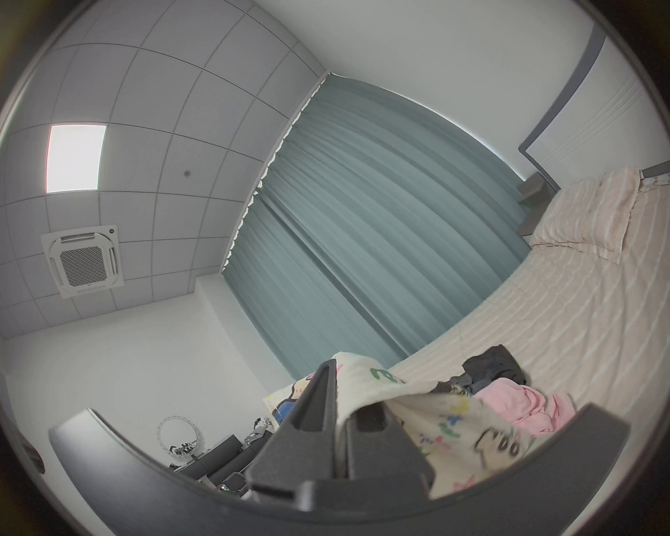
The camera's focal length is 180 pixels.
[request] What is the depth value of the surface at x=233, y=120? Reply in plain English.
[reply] In camera coordinates, the surface at x=233, y=120 has a depth of 129.7 cm.
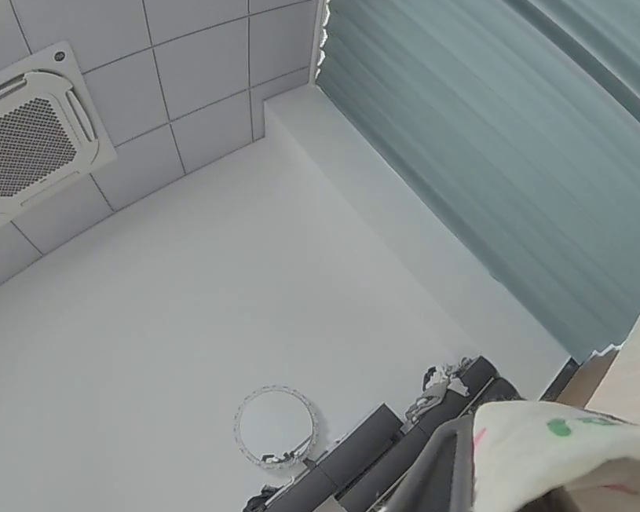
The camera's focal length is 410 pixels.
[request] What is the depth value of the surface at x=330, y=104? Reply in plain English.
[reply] In camera coordinates, the surface at x=330, y=104 has a depth of 306.7 cm.
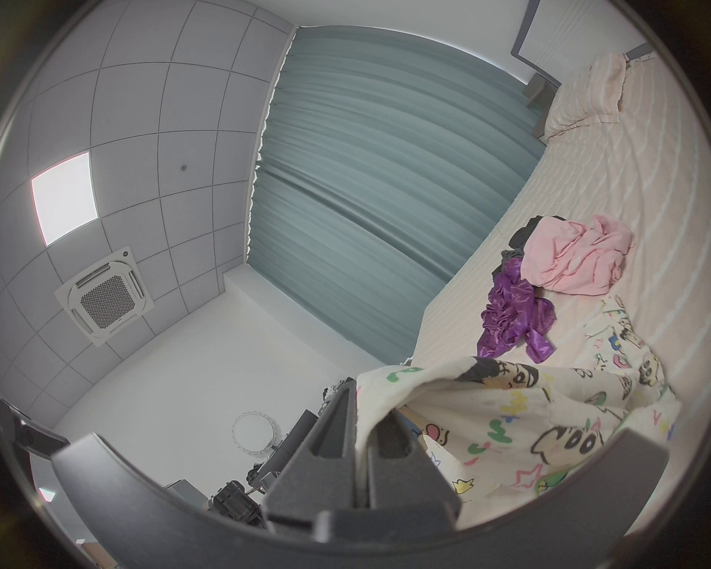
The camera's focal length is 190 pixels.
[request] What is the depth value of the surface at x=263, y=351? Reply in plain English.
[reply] In camera coordinates, the surface at x=263, y=351 has a depth of 243.3 cm.
